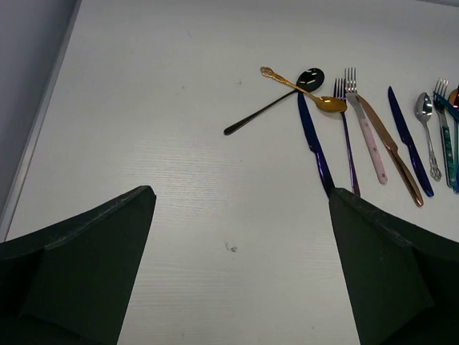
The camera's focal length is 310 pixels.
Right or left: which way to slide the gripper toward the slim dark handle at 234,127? For alignment with the slim dark handle at 234,127, the direction of travel is left.
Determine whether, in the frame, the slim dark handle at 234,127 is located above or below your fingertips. The slim dark handle at 234,127 appears above the fingertips in the frame.
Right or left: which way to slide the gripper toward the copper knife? For alignment with the copper knife, the direction of travel is right.
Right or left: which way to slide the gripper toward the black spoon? For alignment with the black spoon, the direction of travel is right.
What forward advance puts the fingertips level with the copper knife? Moving straight along its axis, the tool tip reaches the level of the copper knife after 27.1 cm.
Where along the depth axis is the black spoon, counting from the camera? The z-distance from the camera to the black spoon is 53.6 cm.
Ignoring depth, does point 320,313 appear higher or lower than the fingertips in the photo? Point 320,313 is lower in the photo.
